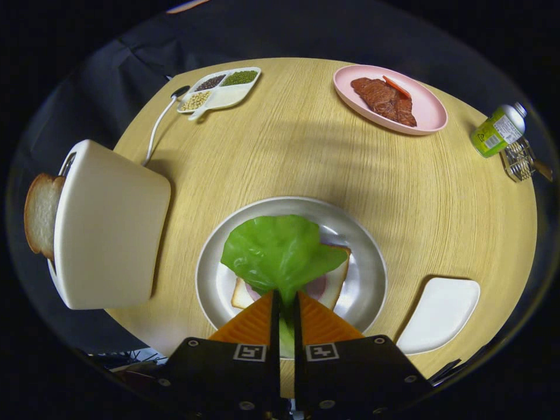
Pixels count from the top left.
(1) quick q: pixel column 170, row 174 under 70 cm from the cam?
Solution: yes
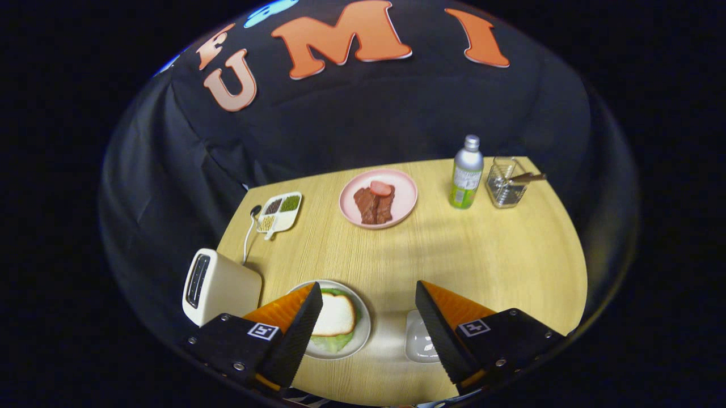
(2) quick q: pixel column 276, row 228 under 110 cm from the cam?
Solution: yes
